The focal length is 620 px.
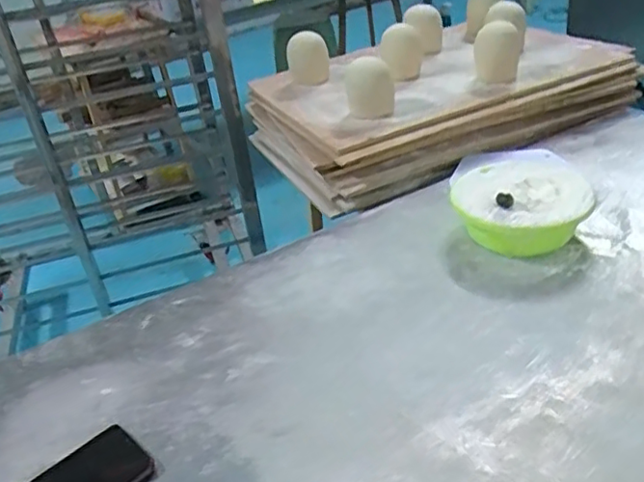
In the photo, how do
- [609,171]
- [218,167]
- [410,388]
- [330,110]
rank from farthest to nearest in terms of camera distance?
[218,167], [330,110], [609,171], [410,388]

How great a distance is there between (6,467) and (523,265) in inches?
23.56

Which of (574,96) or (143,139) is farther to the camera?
(143,139)

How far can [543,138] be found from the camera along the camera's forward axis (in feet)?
3.49

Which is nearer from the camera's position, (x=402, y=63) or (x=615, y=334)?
(x=615, y=334)

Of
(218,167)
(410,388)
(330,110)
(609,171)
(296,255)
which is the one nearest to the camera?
(410,388)

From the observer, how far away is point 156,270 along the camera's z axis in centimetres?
182.2

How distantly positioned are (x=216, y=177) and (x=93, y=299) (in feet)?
2.52

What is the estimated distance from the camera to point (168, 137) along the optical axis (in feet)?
8.56

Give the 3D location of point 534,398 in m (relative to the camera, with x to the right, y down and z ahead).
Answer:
(0.200, 0.149, 0.583)

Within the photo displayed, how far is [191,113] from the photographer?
7.055 ft

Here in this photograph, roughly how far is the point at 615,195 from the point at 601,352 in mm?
338

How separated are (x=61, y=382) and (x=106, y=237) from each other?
1743mm

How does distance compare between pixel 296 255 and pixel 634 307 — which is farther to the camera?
pixel 296 255

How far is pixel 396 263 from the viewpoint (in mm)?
785

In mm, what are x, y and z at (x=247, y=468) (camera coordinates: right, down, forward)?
(-67, 204, 553)

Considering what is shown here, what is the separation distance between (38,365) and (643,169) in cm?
87.7

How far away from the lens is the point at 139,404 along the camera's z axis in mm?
633

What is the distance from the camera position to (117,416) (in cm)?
61.8

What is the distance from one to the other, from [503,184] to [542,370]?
0.888 feet

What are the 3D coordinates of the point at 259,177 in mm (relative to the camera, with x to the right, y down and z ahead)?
(-248, -251, 2463)

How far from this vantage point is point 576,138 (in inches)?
41.14

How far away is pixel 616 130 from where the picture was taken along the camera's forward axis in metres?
1.04
